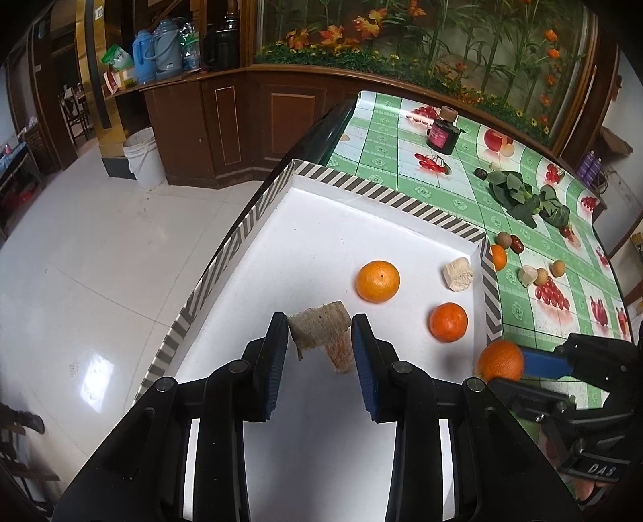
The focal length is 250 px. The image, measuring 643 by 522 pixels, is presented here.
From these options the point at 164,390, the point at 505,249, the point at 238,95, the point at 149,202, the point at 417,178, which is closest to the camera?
the point at 164,390

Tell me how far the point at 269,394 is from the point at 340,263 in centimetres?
15.4

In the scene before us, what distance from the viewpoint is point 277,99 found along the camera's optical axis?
1.065m

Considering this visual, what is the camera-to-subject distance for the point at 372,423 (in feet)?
0.466

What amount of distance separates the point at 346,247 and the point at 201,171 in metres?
1.411

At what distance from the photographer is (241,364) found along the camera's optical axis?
7.9 centimetres

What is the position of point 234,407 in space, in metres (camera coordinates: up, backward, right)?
(-0.043, -0.061, -0.025)

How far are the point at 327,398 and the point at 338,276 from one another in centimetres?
9.9

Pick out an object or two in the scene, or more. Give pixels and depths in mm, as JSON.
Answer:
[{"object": "white tray", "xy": [322, 225], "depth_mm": 238}]

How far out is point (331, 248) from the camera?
22.4 centimetres

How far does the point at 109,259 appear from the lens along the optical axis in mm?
1020

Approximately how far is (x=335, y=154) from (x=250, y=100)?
109.6 cm

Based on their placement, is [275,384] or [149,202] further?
[149,202]

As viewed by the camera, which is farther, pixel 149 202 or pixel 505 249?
pixel 149 202

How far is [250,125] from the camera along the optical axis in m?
1.215

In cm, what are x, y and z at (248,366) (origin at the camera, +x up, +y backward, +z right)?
(-3.6, -7.8, -2.4)

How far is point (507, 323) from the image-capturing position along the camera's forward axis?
0.666 feet

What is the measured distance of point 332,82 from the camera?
37.20 inches
